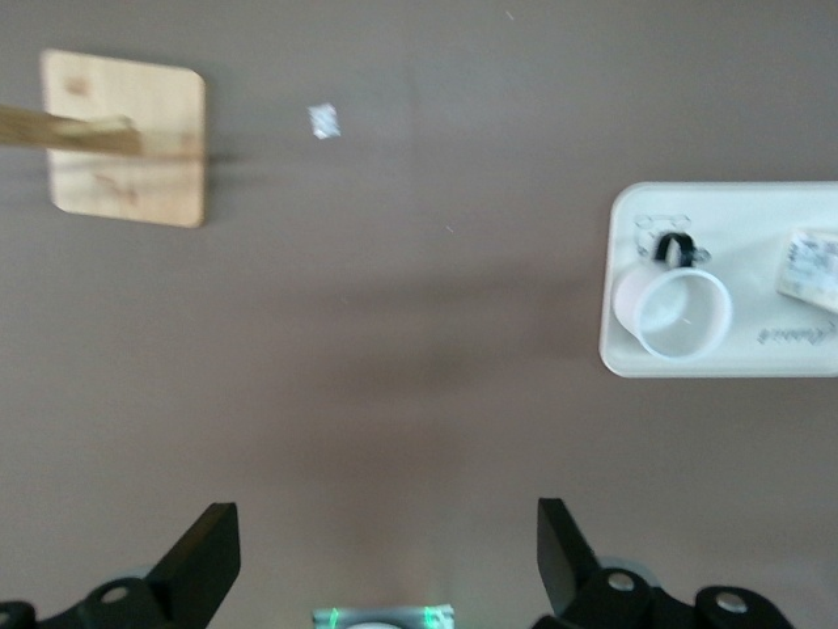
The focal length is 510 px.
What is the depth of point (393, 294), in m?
0.580
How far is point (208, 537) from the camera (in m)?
0.130
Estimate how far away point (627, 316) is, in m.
0.552
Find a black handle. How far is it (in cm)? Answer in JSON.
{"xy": [685, 243], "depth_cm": 50.6}
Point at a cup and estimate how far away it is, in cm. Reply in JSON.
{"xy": [676, 307], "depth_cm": 57.8}
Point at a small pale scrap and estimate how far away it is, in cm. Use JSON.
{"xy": [324, 114], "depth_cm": 53.1}
